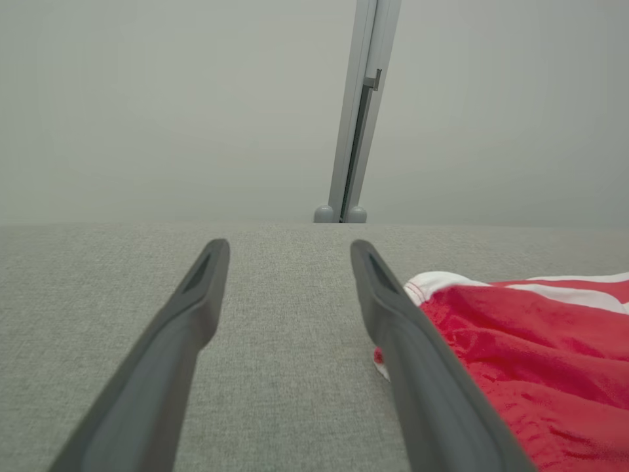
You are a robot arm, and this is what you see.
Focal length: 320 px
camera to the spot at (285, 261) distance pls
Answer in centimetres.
28.1 centimetres
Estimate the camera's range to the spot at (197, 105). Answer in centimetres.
52.8 centimetres
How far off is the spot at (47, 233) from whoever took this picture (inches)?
12.0 inches
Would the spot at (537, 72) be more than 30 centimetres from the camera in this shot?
yes
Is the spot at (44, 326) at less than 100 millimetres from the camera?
no
